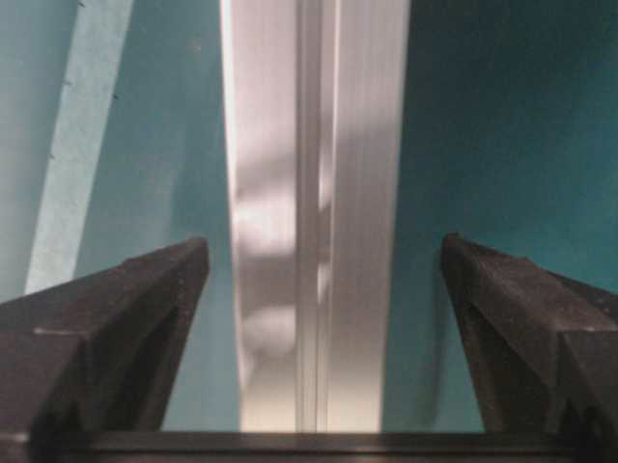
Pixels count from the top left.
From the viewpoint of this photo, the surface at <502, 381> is 0.129 meters away.
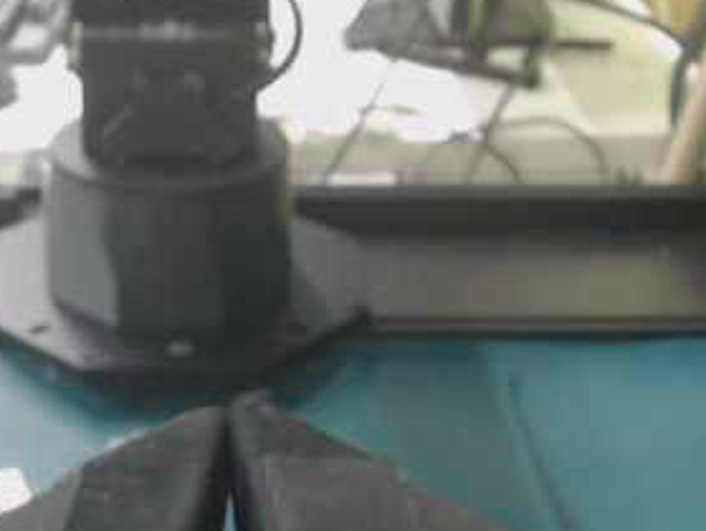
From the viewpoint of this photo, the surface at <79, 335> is 0.720 meters away.
